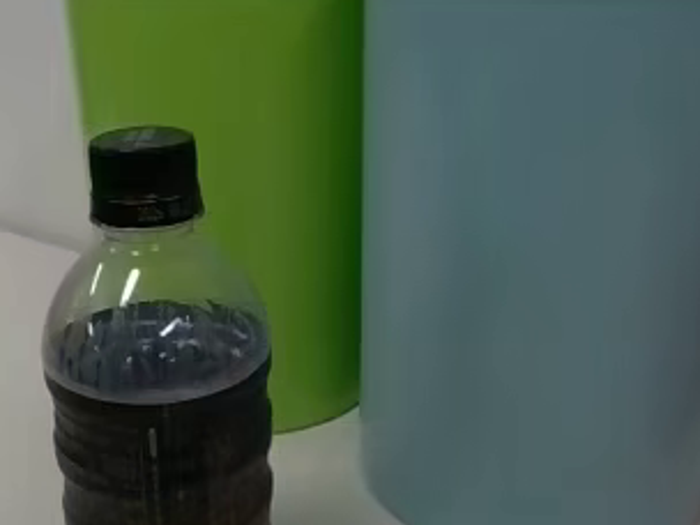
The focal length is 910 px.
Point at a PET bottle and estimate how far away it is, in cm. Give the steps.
Position in the image: (157, 436)
Edges: (53, 420), (269, 415)
Span in pixels = √((269 − 53)² + (420 − 415)²) = 216 px
Physical span ≈ 6.4 cm
Depth = focal length × physical span / span in pixels = 910 × 6.4 / 216 = 27.0 cm
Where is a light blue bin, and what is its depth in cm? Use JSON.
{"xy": [567, 249], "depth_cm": 29.2}
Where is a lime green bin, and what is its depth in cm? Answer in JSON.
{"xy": [217, 162], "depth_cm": 37.9}
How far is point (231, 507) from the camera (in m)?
0.269
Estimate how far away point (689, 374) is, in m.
0.319
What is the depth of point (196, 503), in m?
0.262
